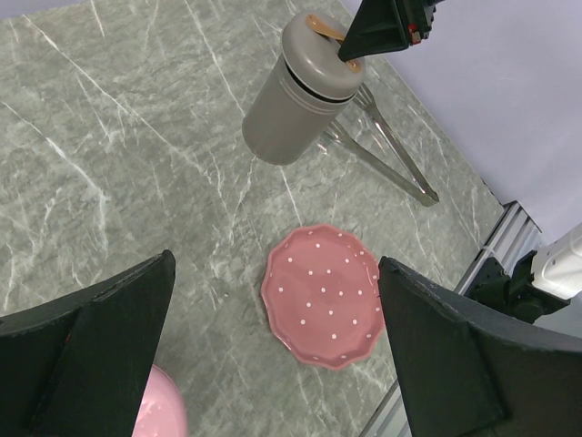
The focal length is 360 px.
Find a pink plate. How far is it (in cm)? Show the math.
Location: (320, 284)
Endpoints: (314, 226), (329, 367)
Size in pixels = √((329 − 314)² + (367 − 226)²) = 142 px
Actual size ≈ 19.0 cm
Distance = focal length × actual size / size in pixels = 360 × 19.0 / 142 = 48.2 cm
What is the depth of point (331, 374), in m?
0.476
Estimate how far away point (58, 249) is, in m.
0.389
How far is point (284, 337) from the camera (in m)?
0.446
